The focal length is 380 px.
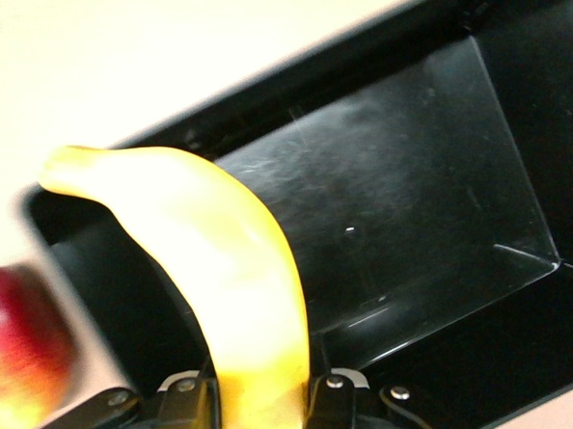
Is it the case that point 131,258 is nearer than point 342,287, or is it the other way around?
point 131,258

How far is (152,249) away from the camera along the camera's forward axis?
0.112 meters

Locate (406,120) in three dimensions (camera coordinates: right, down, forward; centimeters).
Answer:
(9.4, -7.4, 29.0)

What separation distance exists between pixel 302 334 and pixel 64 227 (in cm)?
16.2

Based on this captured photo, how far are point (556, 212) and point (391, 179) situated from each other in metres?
0.132

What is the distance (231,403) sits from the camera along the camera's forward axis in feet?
0.387

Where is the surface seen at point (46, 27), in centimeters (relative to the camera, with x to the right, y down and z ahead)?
(-17.3, -13.5, 27.0)

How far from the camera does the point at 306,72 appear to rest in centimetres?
23.3

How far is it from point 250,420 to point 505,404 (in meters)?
0.175

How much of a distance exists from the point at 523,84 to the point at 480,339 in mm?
191

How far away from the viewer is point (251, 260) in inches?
4.25

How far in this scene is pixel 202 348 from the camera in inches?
11.50

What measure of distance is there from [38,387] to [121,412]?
0.210 m

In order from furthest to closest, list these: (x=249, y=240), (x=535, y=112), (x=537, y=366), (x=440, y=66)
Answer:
(x=440, y=66)
(x=535, y=112)
(x=537, y=366)
(x=249, y=240)

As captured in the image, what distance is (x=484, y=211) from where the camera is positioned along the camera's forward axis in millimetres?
302

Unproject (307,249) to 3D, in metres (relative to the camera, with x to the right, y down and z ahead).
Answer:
(0.016, 0.027, 0.297)

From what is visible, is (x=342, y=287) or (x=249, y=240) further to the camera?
(x=342, y=287)

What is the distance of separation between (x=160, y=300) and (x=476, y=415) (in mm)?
219

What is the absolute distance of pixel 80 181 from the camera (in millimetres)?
118

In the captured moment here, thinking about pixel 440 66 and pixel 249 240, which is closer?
pixel 249 240

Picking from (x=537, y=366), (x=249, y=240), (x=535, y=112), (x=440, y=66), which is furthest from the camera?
(x=440, y=66)

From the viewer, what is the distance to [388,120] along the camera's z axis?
28.9 cm

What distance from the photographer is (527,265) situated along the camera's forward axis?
30.9cm
